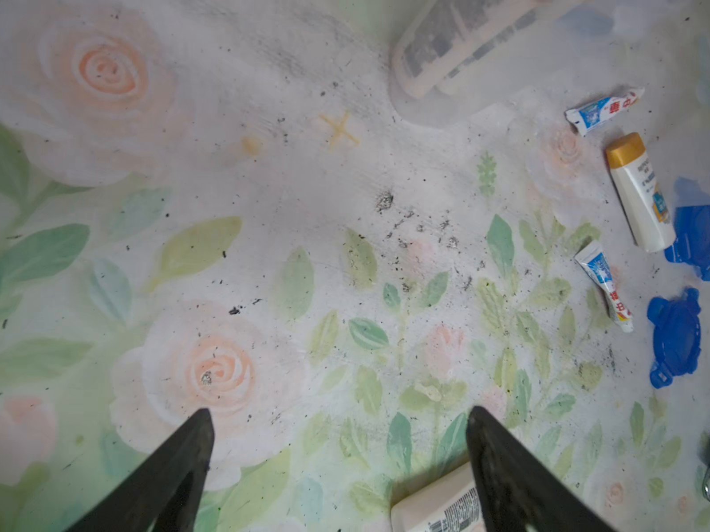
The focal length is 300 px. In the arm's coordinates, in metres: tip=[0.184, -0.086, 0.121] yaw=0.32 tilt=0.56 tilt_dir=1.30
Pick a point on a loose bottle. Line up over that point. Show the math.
Loose bottle: pixel (640, 193)
Where the gripper would land: (288, 334)
Gap right in the picture ≈ 0.363 m
Gap up in the picture ≈ 0.107 m
Picture right, in the arm's axes = (cos(yaw), sin(yaw)) = (cos(0.32), sin(0.32)) = (0.949, 0.315)
Picture up, in the arm's axes = (-sin(yaw), cos(yaw)) = (-0.315, 0.949)
Move = gap right × picture right + gap up × picture up = 0.363 × (0.949, 0.315) + 0.107 × (-0.315, 0.949) = (0.311, 0.216) m
Target = tip + move = (0.184, -0.086) + (0.311, 0.216) = (0.495, 0.130) m
Length of the move = √(0.311² + 0.216²) = 0.379 m
Lined up before moving (within 0.02 m)? 0.379 ≥ 0.02, so no
